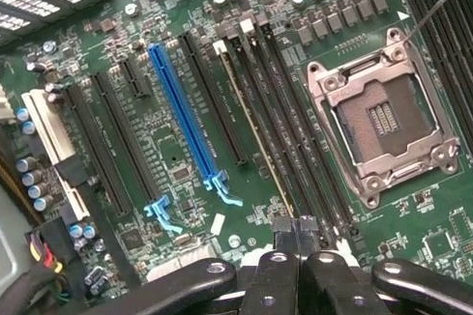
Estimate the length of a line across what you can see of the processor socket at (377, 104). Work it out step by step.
True size ≈ 8.4 cm
Endpoints: (357, 59), (409, 178)
Size in the image = √((409 − 357)² + (178 − 59)²) = 130 px
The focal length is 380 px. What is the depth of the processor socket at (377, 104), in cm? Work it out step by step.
Depth = focal length × true size / size in the image = 380 × 8.4 / 130 = 24.6 cm
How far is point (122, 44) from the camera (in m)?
0.246
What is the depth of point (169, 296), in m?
0.087
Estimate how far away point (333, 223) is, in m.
0.245
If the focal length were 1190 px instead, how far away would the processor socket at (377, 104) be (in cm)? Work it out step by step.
Depth = focal length × true size / size in the image = 1190 × 8.4 / 130 = 76.9 cm
